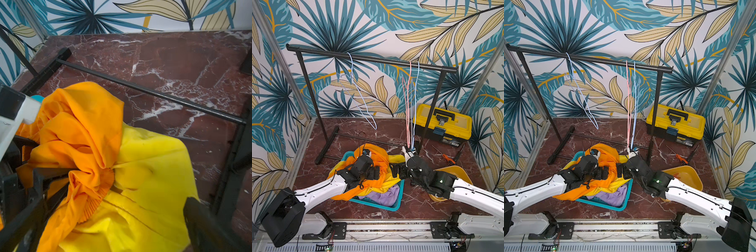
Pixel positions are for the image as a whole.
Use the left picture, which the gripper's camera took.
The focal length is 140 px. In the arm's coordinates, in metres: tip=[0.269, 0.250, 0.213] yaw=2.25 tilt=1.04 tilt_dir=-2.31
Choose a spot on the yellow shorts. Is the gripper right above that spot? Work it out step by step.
Yellow shorts: at (151, 156)
Where the gripper would land: (134, 212)
Offset right in the picture ≈ 0.029 m
Offset up in the picture ≈ 0.063 m
Picture right, in the arm's axes = (cos(yaw), sin(yaw)) = (cos(2.25), sin(2.25)) = (-0.628, 0.778)
Picture up, in the arm's axes = (-sin(yaw), cos(yaw)) = (-0.778, -0.628)
Move = offset right × picture right + offset up × picture up = 0.029 × (-0.628, 0.778) + 0.063 × (-0.778, -0.628) = (-0.067, -0.017) m
Target = tip + move = (0.269, 0.250) + (-0.067, -0.017) = (0.202, 0.233) m
Distance to move = √((-0.067)² + (-0.017)²) = 0.069 m
Lined up (within 0.02 m)? 0.069 ≥ 0.02, so no
